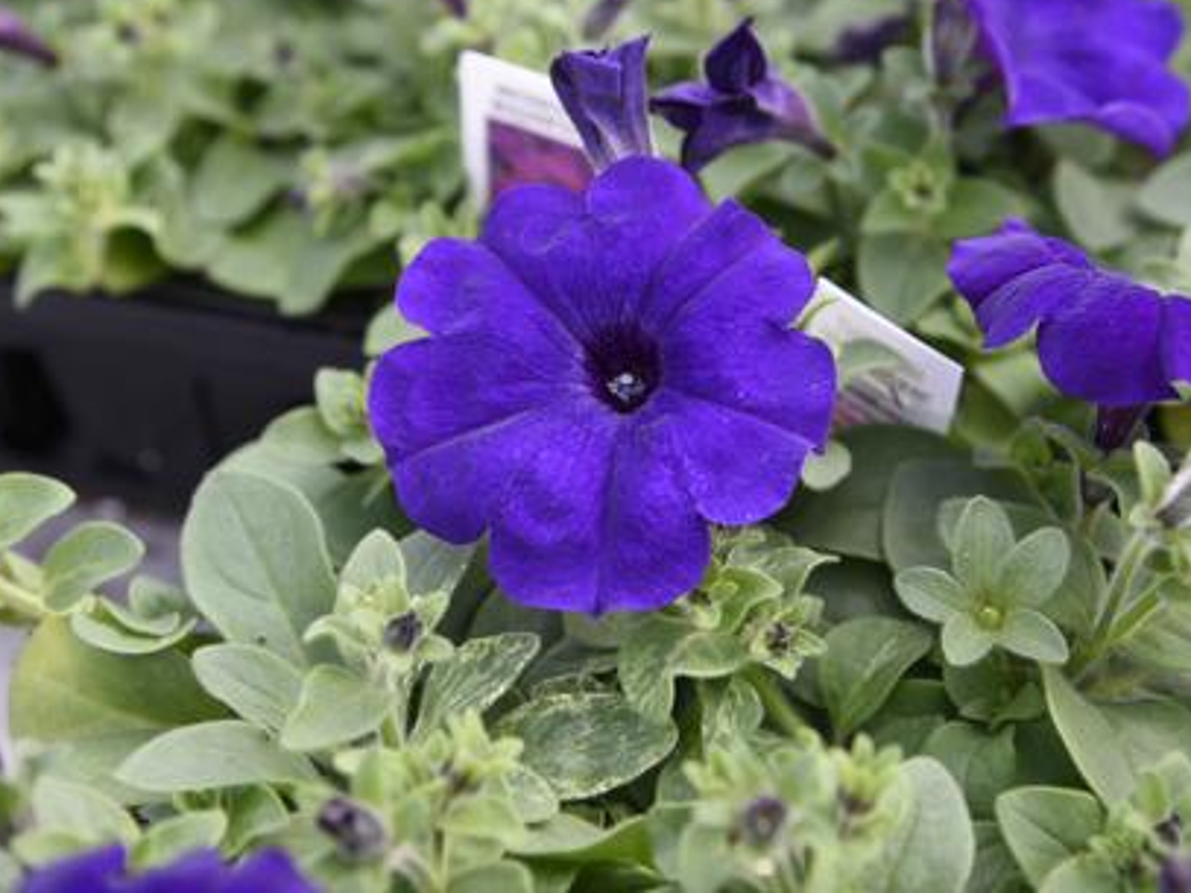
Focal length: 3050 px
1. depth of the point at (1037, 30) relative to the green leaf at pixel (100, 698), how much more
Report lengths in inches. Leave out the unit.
3.4
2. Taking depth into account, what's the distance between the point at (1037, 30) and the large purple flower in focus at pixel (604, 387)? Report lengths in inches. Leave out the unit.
5.7
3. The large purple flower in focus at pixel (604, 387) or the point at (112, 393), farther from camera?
point at (112, 393)
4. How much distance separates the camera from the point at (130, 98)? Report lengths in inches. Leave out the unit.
25.9
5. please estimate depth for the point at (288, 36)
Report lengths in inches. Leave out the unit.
26.4
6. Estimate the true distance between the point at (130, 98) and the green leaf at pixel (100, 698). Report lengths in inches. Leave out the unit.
7.2
